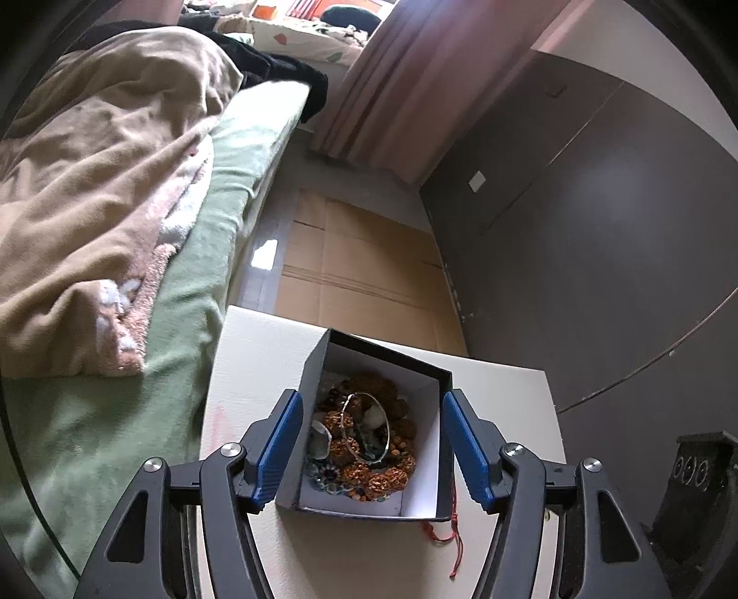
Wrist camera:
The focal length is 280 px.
(1) How far away from the viewer does pixel [431, 288] sit in meters?
Solution: 1.115
(2) What's the distance to pixel [452, 314] from the camera position in meters?
Solution: 1.095
(3) what is distance of pixel [236, 178] to the camera
(in meters)
Solution: 0.324
(4) Say whether pixel [356, 439] is located less than 0.1 m from the camera that shot this. Reply YES or NO.
Solution: NO
(5) Checking: how far is pixel [174, 348] from pixel [508, 240] in meters?
Solution: 1.038
(6) How far is pixel [190, 303] away from pixel [452, 314] in meters?
Solution: 1.006
(7) Pixel [190, 303] and pixel [508, 240]: which one is nearer to the camera?
Solution: pixel [190, 303]
(8) What distance is pixel [174, 348] from the camera at in meters?
Solution: 0.184
